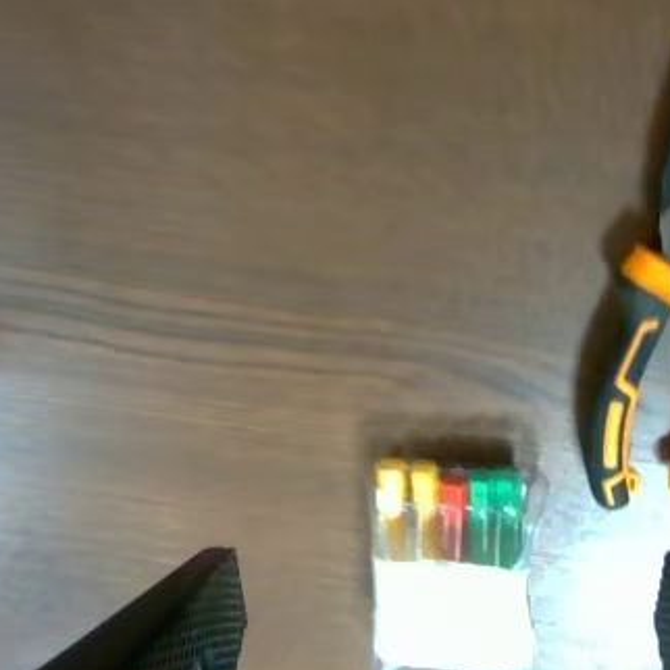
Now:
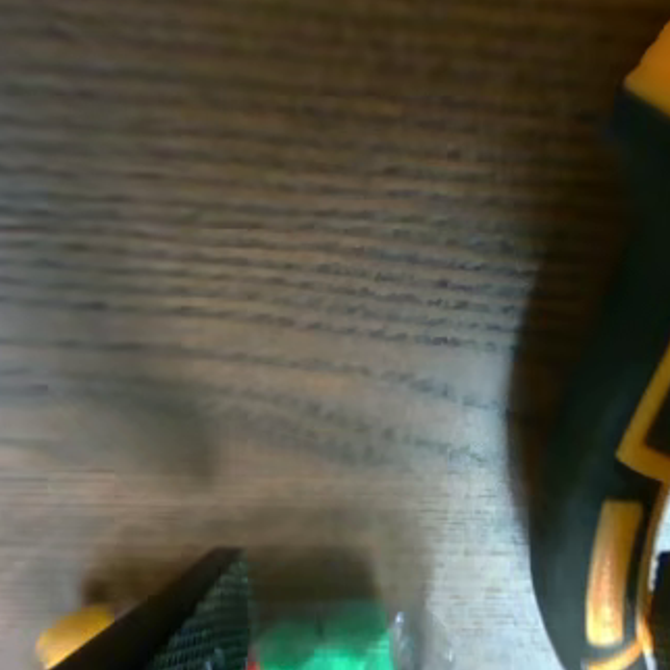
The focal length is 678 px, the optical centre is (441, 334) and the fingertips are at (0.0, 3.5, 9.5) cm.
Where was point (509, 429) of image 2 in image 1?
[574, 390]
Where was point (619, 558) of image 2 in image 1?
[615, 427]
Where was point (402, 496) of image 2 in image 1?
[530, 415]
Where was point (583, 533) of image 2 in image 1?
[602, 417]
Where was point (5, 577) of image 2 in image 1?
[363, 442]
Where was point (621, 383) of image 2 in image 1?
[615, 359]
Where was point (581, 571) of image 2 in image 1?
[601, 434]
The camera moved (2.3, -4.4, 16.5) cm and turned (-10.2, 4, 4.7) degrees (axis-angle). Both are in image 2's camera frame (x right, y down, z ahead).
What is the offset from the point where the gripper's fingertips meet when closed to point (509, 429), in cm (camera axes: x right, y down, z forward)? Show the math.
Match in image 1: (574, 390)
Lens distortion: small
With the camera's turn undone = (574, 390) rotated by (10.2, -4, -4.7) degrees = (525, 260)
Shift in y = 260 − 429 = -169 px
Pixels from centre = 260 − 334 = -74 px
Depth = (focal length × move down − pixels from centre × move ahead) / shift = (678 × (-4.4) − (-74) × 16.5) / (-169) = (-2983.2 − (-1221)) / (-169) = -1762.2 / (-169) = 10.4 cm
Right of the camera = (x − centre x) × depth / focal length = (509 − 441) × 10.4 / 678 = 1.0 cm
Down from the camera = (y − centre y) × depth / focal length = (429 − 334) × 10.4 / 678 = 1.5 cm
Offset = (right, down, depth) − fingertips = (1.0, 1.5, 10.4) − (0.0, 3.5, 9.5) = (1.0, -2.0, 0.9) cm
Between the fingers? no
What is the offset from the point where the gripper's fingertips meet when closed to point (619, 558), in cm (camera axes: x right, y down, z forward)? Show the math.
Match in image 1: (615, 427)
Lens distortion: small
With the camera's turn undone = (615, 427) rotated by (10.2, -4, -4.7) degrees = (566, 293)
Shift in y = 293 − 558 = -265 px
Pixels from centre = 293 − 334 = -41 px
Depth = (focal length × move down − pixels from centre × move ahead) / shift = (678 × (-4.4) − (-41) × 16.5) / (-265) = (-2983.2 − (-676.5)) / (-265) = -2306.7 / (-265) = 8.7 cm
Right of the camera = (x − centre x) × depth / focal length = (619 − 441) × 8.7 / 678 = 2.3 cm
Down from the camera = (y − centre y) × depth / focal length = (558 − 334) × 8.7 / 678 = 2.9 cm
Offset = (right, down, depth) − fingertips = (2.3, 2.9, 8.7) − (0.0, 3.5, 9.5) = (2.3, -0.6, -0.8) cm
Between the fingers? maybe
